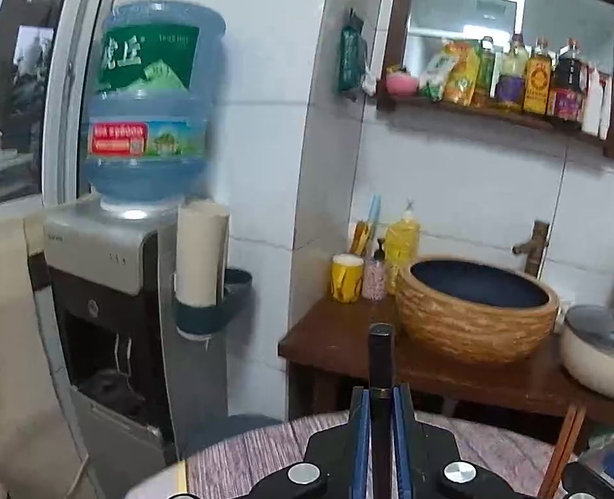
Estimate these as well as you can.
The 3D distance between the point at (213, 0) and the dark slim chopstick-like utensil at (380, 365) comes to 93.9 centimeters.
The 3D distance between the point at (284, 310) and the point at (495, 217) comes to 63.6 centimeters.
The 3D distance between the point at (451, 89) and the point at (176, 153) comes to 68.2 centimeters.
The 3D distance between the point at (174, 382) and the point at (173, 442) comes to 14.6 centimeters.
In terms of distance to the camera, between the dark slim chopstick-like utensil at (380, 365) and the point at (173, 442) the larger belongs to the point at (173, 442).
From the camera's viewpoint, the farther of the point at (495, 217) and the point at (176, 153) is the point at (495, 217).
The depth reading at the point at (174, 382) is 74.7 centimeters.
